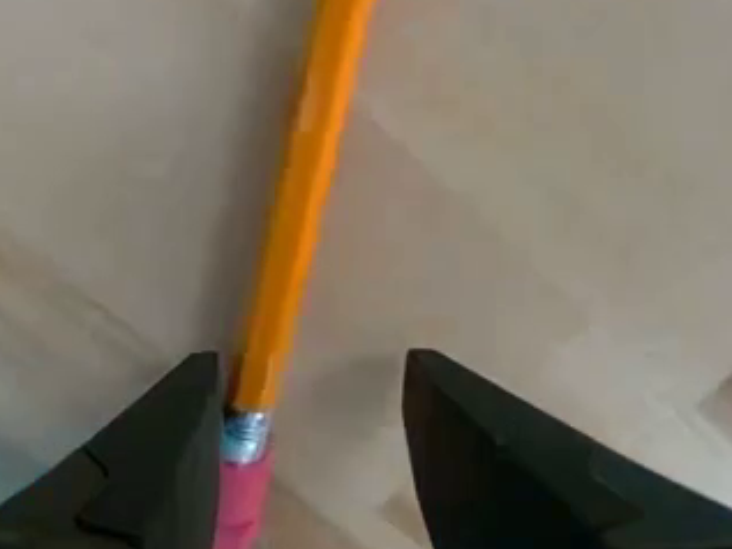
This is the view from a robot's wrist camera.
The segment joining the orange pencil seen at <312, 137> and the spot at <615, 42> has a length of 1.6 inches.
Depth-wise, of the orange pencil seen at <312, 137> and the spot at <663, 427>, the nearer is the orange pencil seen at <312, 137>.
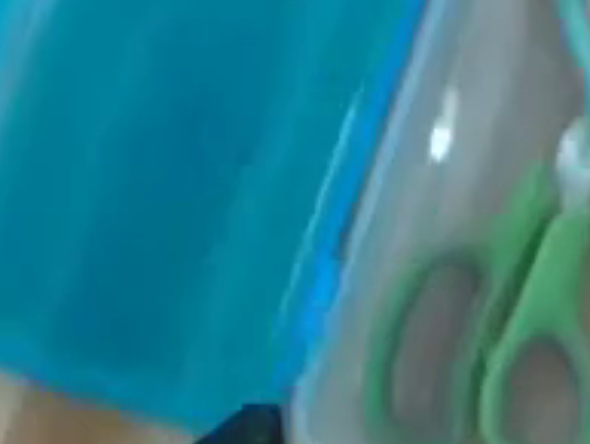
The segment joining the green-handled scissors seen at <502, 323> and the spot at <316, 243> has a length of 2.6 inches.
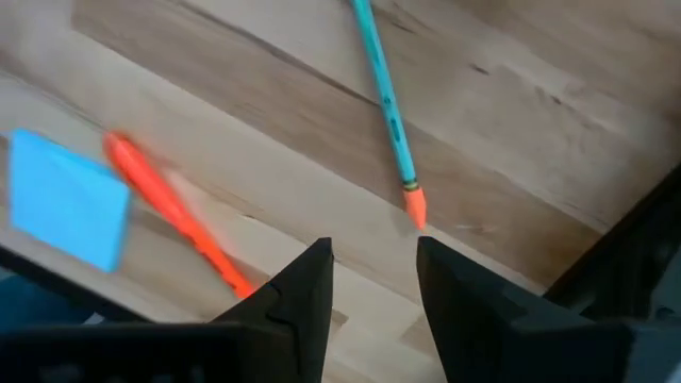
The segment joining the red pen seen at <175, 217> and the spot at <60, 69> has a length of 4.2 inches.
